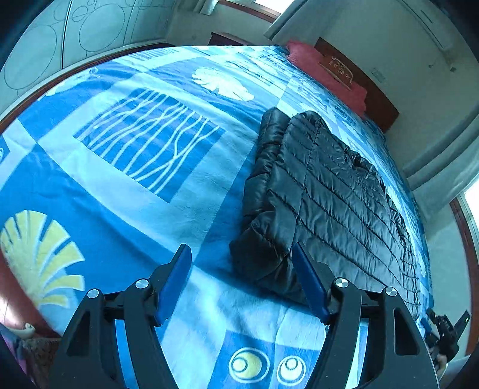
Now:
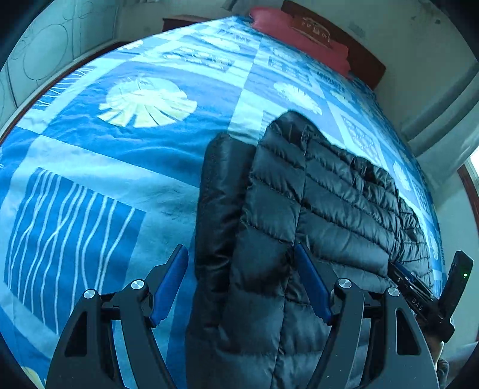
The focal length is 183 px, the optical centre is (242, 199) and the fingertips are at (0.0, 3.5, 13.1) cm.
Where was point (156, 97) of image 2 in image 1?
[229, 84]
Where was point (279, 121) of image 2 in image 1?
[304, 113]
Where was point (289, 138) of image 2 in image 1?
[309, 120]
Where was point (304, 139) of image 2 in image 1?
[317, 125]
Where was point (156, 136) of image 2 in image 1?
[232, 102]
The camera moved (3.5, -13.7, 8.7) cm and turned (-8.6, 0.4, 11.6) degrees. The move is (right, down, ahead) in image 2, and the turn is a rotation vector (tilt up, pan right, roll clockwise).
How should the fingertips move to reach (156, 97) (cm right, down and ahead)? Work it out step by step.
Same point in image 1: (229, 84)
Lens distortion: too large to triangulate
Depth ≈ 19.9 cm
Right of the camera ≈ -11.6 cm
Down from the camera ≈ -13.7 cm
From the fingertips = (right, down, depth) − fingertips = (-11.6, -13.7, 19.9) − (0.0, 3.5, 13.1) = (-11.6, -17.2, 6.8) cm
Would the fingertips close on that exact spot? no
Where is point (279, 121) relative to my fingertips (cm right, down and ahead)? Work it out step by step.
Same point in image 1: (304, 113)
Lens distortion: too large to triangulate
Depth ≈ 17.7 cm
Right of the camera ≈ 3.9 cm
Down from the camera ≈ -8.3 cm
From the fingertips = (right, down, depth) − fingertips = (3.9, -8.3, 17.7) − (0.0, 3.5, 13.1) = (3.9, -11.8, 4.6) cm
Would the fingertips close on that exact spot? no
